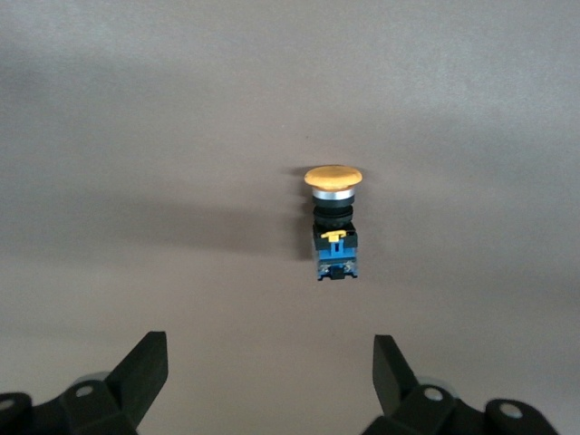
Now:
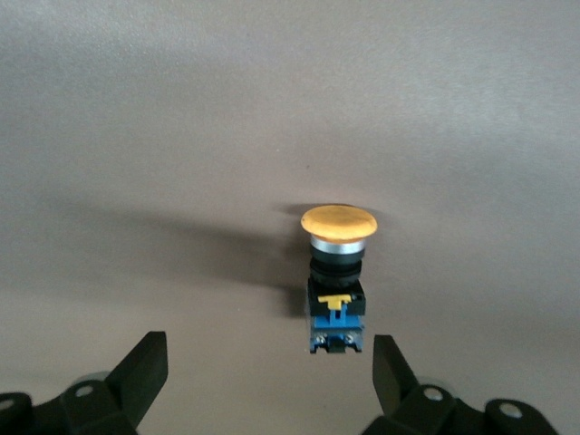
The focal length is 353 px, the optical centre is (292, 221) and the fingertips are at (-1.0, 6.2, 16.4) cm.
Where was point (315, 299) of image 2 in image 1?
[319, 237]
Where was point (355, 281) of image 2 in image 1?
[349, 222]
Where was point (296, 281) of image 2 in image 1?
[304, 229]
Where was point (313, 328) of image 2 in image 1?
[318, 261]
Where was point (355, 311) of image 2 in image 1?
[350, 244]
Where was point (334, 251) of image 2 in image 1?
[331, 198]
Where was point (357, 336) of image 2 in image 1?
[353, 265]
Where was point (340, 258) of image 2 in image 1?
[336, 203]
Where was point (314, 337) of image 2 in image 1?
[320, 268]
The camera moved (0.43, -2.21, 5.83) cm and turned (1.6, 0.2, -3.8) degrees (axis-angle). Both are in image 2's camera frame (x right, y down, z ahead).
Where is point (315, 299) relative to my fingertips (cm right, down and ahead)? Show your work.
Same point in image 1: (319, 237)
Lens distortion: small
With the camera's turn undone = (319, 237) rotated by (-1.6, -0.2, 3.8) degrees = (316, 249)
Disparity in y = 249 - 299 = -50 px
Pixels from centre = 249 - 221 = 28 px
Depth = (focal length · move down - pixels from centre · move ahead) / disparity = (353 · (-2.21) - 28 · 5.83) / (-50) = (-780.13 - 163.24) / (-50) = -943.37 / (-50) = 18.9 cm
Right of the camera = (x - centre x) · depth / focal length = (315 - 292) · 18.9 / 353 = 1.2 cm
Down from the camera = (y - centre y) · depth / focal length = (299 - 221) · 18.9 / 353 = 4.2 cm
From the fingertips = (right, down, depth) - fingertips = (1.2, 4.2, 18.9) - (-1.0, 6.2, 16.4) = (2.2, -2.0, 2.5) cm
Between the fingers? no
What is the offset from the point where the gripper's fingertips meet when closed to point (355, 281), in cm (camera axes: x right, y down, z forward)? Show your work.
Same point in image 1: (349, 222)
Lens distortion: small
With the camera's turn undone = (349, 222) rotated by (-1.6, -0.2, 3.8) degrees = (347, 236)
Disparity in y = 236 - 281 = -45 px
Pixels from centre = 236 - 221 = 15 px
Depth = (focal length · move down - pixels from centre · move ahead) / disparity = (353 · (-2.21) - 15 · 5.83) / (-45) = (-780.13 - 87.45) / (-45) = -867.58 / (-45) = 19.3 cm
Right of the camera = (x - centre x) · depth / focal length = (355 - 292) · 19.3 / 353 = 3.4 cm
Down from the camera = (y - centre y) · depth / focal length = (281 - 221) · 19.3 / 353 = 3.3 cm
From the fingertips = (right, down, depth) - fingertips = (3.4, 3.3, 19.3) - (-1.0, 6.2, 16.4) = (4.4, -2.9, 2.9) cm
Between the fingers? no
